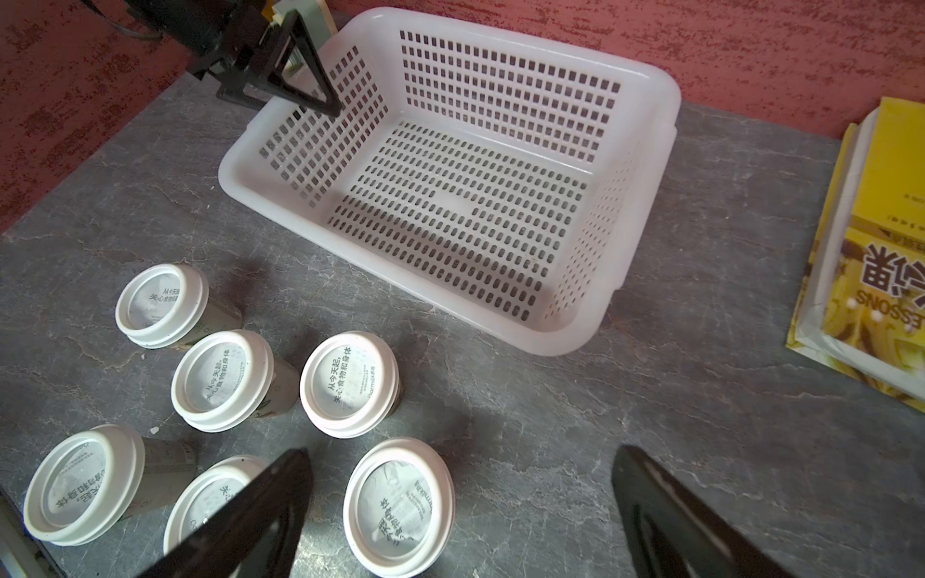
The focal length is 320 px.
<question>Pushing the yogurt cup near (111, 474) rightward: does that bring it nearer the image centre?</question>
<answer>Yes</answer>
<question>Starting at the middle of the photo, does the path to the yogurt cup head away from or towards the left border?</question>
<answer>Towards</answer>
